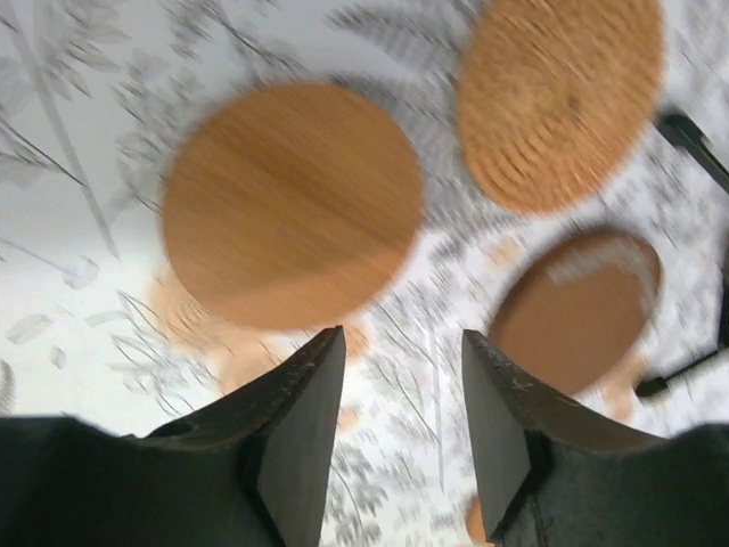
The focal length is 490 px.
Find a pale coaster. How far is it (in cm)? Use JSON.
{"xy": [292, 205], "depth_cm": 16.2}
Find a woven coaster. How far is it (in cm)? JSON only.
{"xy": [562, 103], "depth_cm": 18.9}
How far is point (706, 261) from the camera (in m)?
0.297
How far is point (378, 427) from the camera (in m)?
0.245
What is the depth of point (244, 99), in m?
0.143
